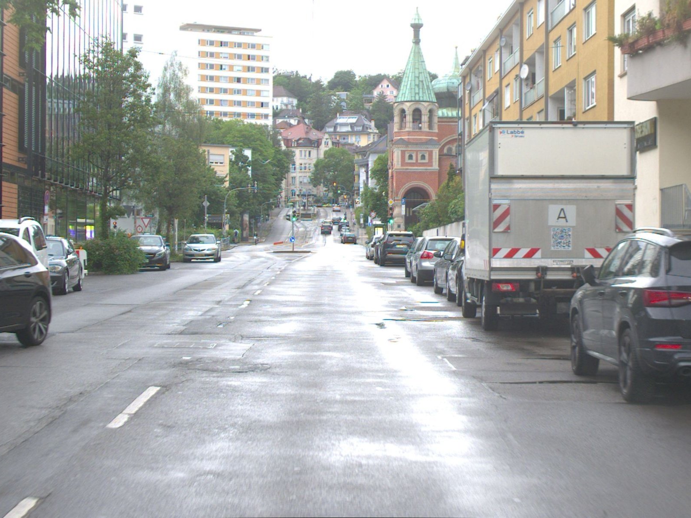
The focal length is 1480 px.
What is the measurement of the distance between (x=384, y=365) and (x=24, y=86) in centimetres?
3984

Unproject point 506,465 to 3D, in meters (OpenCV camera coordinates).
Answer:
(1.07, 1.36, 9.83)

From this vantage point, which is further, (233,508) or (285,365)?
(285,365)

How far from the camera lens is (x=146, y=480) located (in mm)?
9061

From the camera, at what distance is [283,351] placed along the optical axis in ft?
60.1

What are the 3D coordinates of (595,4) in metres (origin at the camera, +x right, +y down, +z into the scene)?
(10.22, -10.35, 60.61)

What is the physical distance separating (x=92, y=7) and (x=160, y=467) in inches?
1167

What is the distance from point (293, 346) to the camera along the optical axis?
19.1 metres

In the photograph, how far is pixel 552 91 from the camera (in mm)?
75488

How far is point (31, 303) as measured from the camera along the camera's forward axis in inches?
716

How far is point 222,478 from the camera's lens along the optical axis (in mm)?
9090

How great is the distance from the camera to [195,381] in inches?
573

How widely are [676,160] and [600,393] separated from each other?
66.0 ft

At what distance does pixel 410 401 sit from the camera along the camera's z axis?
13285mm

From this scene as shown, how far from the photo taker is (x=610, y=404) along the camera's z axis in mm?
13436

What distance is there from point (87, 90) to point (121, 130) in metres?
12.0

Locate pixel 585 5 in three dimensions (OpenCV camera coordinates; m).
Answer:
(10.41, -10.92, 64.11)

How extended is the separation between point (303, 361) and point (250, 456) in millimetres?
6959

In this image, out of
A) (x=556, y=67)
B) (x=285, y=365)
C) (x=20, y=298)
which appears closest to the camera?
(x=285, y=365)

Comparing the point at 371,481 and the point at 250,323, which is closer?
the point at 371,481

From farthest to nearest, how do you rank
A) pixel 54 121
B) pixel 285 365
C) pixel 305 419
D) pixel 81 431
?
1. pixel 54 121
2. pixel 285 365
3. pixel 305 419
4. pixel 81 431

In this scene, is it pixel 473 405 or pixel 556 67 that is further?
pixel 556 67

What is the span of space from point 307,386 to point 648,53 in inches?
805
